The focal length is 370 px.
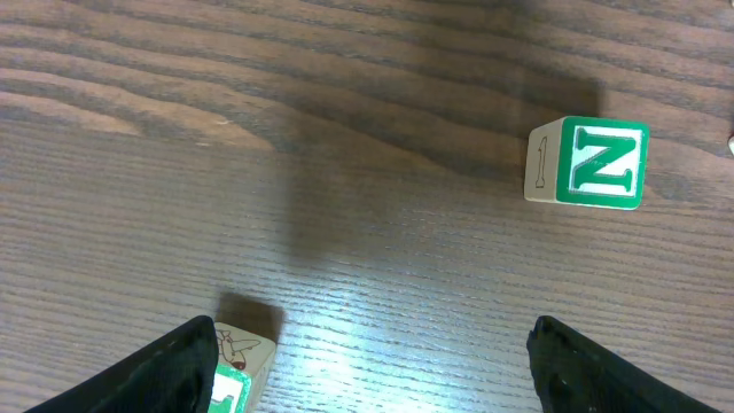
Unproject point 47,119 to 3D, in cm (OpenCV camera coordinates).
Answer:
(-14.3, -3.9, 16.4)

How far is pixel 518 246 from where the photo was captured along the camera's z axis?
0.513 ft

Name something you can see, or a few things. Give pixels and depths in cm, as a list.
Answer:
- green-printed cube (244, 366): 13.7 cm

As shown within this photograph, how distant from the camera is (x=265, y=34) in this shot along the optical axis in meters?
0.16

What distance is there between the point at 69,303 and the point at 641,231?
0.25 m

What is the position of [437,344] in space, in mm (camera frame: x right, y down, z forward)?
(29, 59, 160)

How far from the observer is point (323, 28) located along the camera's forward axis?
0.16 metres

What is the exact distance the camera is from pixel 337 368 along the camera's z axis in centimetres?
16.3

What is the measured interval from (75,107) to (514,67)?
19.0 cm

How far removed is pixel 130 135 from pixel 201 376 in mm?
121

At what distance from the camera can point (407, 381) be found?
161 millimetres

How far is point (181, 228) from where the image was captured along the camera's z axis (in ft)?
0.53

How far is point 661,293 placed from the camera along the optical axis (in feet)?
0.51

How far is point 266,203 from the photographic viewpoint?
16.1cm

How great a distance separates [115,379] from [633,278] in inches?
7.06
